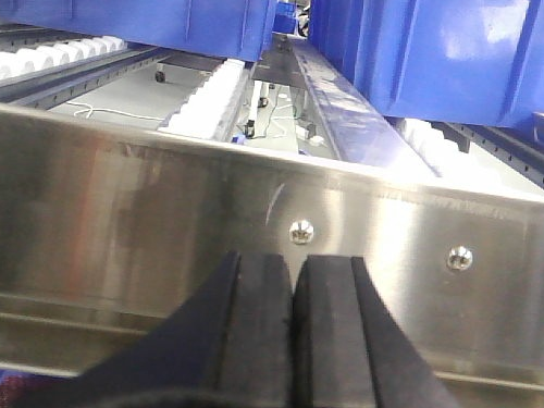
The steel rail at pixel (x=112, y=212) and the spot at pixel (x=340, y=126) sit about 159 mm from each other.
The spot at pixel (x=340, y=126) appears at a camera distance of 299 mm.
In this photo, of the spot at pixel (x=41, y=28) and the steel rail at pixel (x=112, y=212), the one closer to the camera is the steel rail at pixel (x=112, y=212).
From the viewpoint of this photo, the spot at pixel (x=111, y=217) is 177 mm away.
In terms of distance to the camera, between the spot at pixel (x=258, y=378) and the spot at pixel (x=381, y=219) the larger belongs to the spot at pixel (x=381, y=219).
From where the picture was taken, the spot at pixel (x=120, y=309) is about 208 mm away.
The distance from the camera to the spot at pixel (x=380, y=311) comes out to 93 mm.
